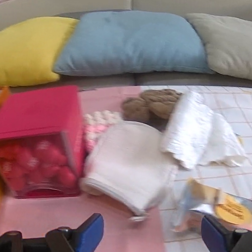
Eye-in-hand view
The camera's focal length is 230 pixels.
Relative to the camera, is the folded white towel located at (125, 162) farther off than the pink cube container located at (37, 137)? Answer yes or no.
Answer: yes
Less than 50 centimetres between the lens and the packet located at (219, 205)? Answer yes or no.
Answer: yes
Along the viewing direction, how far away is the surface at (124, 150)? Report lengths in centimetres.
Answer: Depth: 35.2 centimetres.
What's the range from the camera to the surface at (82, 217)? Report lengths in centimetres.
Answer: Maybe 29.2 centimetres.
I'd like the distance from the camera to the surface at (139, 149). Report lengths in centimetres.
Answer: It's about 35.3 centimetres away.
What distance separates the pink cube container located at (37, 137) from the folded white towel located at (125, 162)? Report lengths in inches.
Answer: The distance is about 5.2 inches.
